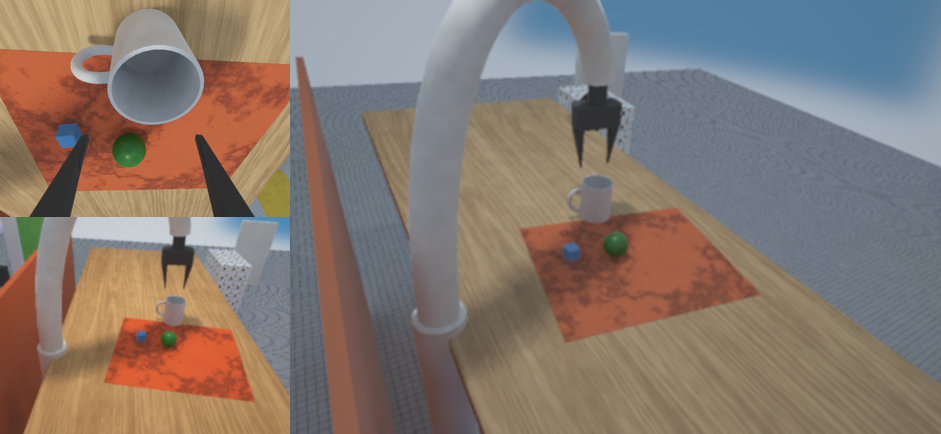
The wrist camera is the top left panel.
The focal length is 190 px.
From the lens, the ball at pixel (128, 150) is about 28 cm away.
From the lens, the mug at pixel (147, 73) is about 24 cm away.
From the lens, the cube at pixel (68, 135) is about 28 cm away.
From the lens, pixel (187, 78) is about 18 cm away.
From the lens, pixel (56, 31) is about 21 cm away.
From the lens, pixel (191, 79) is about 17 cm away.
